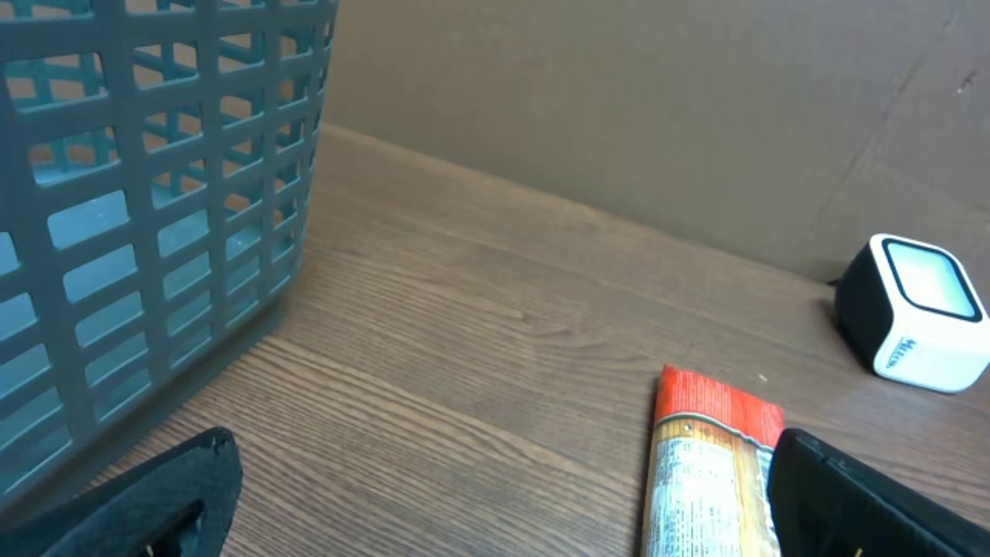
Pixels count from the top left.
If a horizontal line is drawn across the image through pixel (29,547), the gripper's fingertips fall above it.
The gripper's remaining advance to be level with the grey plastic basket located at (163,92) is 11.1 cm.
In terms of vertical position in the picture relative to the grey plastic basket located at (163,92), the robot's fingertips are further down.
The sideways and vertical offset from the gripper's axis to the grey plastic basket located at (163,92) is 11.4 cm to the left and 5.5 cm up.
